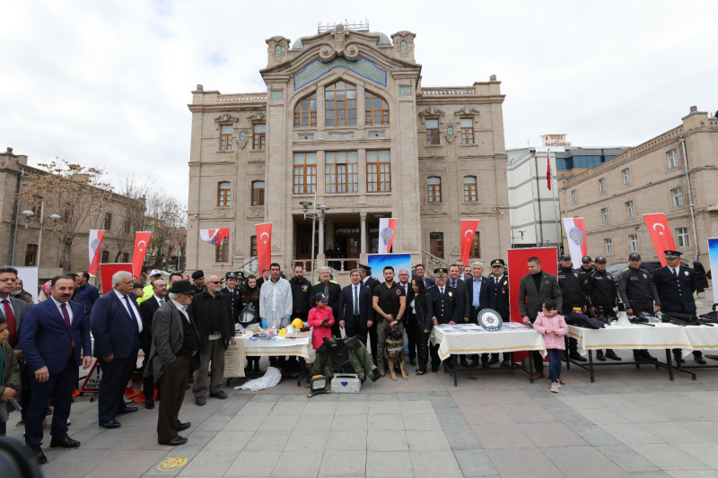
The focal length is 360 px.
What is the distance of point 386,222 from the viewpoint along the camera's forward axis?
16.3 metres

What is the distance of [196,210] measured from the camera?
26.1 metres

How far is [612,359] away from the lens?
26.8ft

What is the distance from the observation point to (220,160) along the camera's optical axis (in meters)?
26.4

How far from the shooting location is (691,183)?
27.0 m

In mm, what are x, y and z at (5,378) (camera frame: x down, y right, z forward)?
(1499, -3781, 3820)

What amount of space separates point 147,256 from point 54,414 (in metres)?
36.7

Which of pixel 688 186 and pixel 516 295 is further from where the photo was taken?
pixel 688 186

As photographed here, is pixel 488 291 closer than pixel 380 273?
Yes

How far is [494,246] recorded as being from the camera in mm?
25031

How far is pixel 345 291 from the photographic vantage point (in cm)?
788

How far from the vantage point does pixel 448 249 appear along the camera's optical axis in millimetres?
24984

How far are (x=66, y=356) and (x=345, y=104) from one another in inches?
875

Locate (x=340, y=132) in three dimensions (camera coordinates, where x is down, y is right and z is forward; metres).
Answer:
(-7.05, -1.21, 23.55)

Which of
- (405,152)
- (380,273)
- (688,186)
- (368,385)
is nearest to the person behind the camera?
(368,385)

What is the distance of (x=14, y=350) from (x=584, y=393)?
8.51m

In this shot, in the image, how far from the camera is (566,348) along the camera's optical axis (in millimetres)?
7898

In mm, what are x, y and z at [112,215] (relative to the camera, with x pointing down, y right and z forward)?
(-2328, -24574, 35594)

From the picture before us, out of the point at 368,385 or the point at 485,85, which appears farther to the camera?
the point at 485,85

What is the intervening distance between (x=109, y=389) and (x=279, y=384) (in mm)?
2858

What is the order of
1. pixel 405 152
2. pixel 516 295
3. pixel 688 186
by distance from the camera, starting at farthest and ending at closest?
pixel 688 186 > pixel 405 152 > pixel 516 295

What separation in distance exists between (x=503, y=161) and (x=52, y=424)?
87.5ft

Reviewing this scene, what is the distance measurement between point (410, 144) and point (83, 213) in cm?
2839
